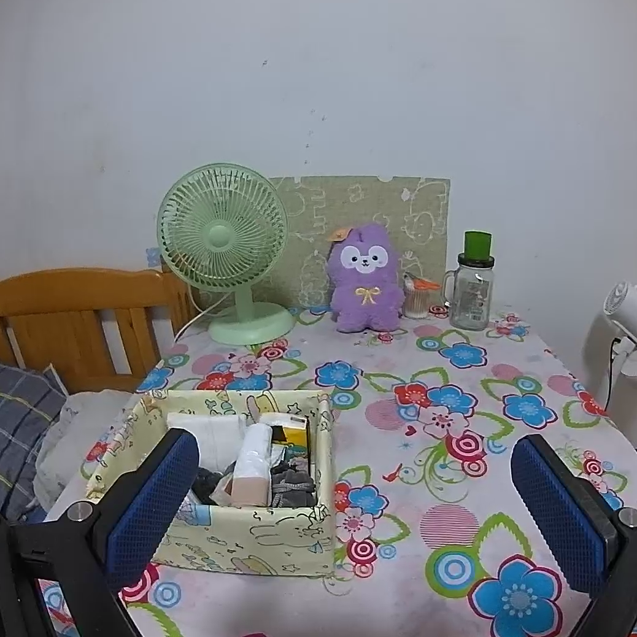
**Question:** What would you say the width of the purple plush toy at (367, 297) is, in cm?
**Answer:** 12.3cm

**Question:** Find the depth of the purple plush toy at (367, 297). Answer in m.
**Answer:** 0.695m

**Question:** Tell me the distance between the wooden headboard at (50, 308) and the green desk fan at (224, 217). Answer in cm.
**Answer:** 67.2cm

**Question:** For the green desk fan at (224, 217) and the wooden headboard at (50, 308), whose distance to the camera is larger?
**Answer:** the wooden headboard

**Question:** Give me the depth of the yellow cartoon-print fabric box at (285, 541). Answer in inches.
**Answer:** 9.3in

